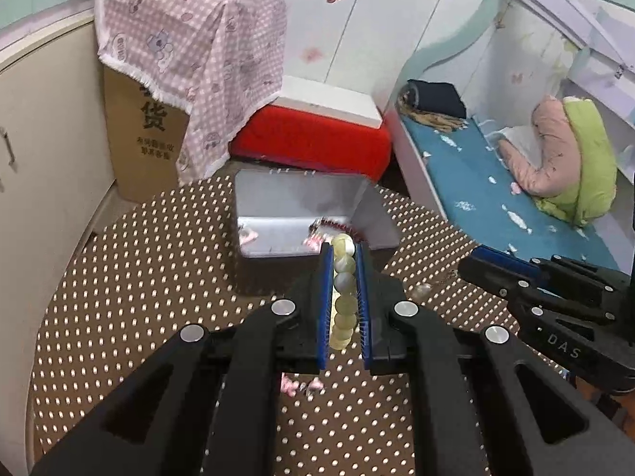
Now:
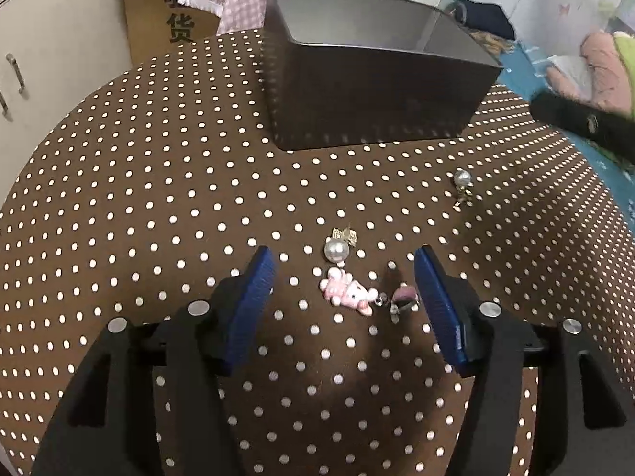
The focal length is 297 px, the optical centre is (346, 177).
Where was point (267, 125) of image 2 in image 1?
[230, 276]
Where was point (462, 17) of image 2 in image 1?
[415, 100]
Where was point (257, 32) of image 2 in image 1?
[219, 181]
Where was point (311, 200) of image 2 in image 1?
hidden
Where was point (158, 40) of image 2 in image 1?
[132, 124]
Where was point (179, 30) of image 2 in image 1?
[152, 117]
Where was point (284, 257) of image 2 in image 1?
hidden
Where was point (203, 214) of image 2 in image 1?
hidden
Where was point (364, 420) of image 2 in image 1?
[294, 452]
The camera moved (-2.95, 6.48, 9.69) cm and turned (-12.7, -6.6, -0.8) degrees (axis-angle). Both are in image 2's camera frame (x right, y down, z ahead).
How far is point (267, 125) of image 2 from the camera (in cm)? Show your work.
In image 1: (230, 276)
Lens distortion: too large to triangulate
Depth by eye ≈ 17.8 cm
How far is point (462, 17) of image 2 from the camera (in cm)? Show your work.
In image 1: (415, 100)
Lens distortion: too large to triangulate
Depth by eye ≈ 112.5 cm
